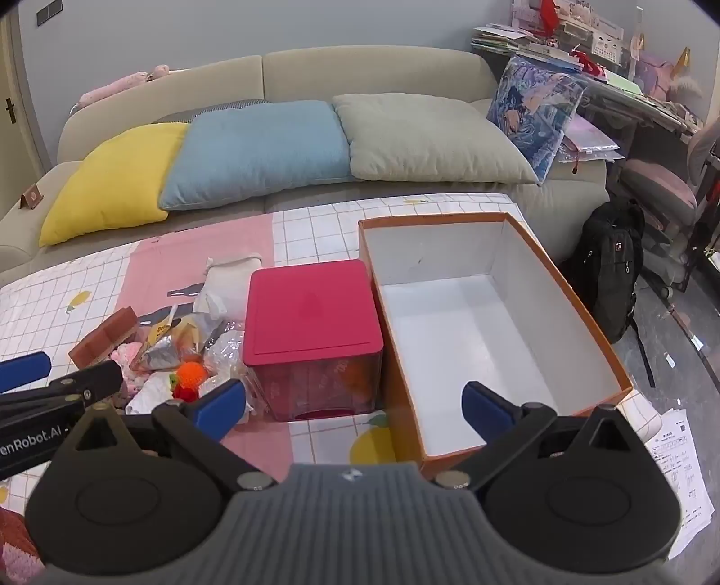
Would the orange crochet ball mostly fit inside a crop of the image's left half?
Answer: yes
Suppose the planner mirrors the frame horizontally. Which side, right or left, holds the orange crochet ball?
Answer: right
